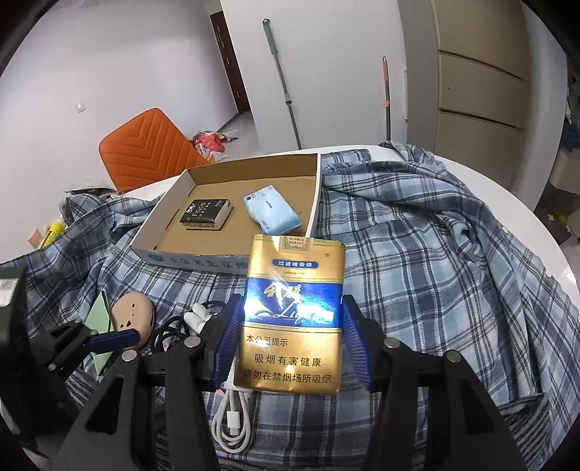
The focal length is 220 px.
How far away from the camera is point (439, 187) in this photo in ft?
0.674

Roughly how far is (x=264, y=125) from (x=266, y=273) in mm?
1394

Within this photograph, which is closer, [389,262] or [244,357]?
[244,357]

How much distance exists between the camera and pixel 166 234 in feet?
1.021

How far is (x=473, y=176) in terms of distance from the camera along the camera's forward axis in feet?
0.932

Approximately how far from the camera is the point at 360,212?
269mm

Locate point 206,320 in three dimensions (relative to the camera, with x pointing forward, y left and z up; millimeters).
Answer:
(183, 75, -71)

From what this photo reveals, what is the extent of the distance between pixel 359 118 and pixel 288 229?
122.8 cm

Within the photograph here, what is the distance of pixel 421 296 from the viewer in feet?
0.589

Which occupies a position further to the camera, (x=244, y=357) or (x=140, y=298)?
(x=140, y=298)

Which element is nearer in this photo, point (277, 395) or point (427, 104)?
point (277, 395)

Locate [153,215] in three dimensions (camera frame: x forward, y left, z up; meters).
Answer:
(0.292, 0.206, 0.040)

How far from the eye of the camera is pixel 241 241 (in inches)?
10.69

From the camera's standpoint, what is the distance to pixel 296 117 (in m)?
1.205

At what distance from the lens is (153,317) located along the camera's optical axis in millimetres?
210

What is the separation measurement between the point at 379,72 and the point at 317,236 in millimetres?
1224

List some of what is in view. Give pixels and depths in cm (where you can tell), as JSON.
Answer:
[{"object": "green-handled mop", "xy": [280, 79], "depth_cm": 102.6}, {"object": "orange chair", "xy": [144, 148], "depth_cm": 73.7}, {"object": "tall beige fridge", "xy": [482, 91]}, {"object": "white round table", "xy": [514, 203]}]

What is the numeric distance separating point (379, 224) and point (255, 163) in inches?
8.15
